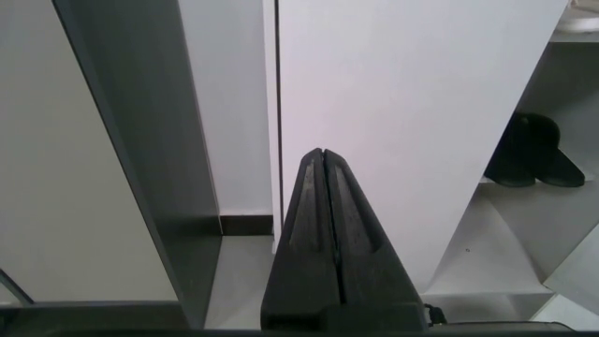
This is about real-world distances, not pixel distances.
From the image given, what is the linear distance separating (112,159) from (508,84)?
0.389 meters

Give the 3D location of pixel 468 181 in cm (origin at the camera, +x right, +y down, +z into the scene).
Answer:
(19.6, 0.8, 34.8)

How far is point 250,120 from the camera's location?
0.585m

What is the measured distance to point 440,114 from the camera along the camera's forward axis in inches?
11.53

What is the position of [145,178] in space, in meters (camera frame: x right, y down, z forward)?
(-0.176, 0.005, 0.360)

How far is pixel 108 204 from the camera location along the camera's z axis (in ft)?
1.173

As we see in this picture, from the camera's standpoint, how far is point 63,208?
0.362 meters

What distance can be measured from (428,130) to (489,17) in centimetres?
10.6

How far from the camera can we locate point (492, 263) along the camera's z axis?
1.793 ft

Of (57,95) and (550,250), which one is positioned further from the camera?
(550,250)

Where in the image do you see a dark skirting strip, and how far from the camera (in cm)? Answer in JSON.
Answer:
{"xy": [245, 225], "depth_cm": 75.2}

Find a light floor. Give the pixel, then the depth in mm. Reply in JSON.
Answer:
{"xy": [238, 275], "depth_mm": 692}

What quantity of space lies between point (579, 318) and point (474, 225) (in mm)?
242

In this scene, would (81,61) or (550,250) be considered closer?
(81,61)

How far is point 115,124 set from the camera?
0.977 feet

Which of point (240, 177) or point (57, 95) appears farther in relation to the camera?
point (240, 177)

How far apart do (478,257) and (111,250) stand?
0.600 m

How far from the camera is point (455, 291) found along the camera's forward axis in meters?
0.511

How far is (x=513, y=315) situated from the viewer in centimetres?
57.6
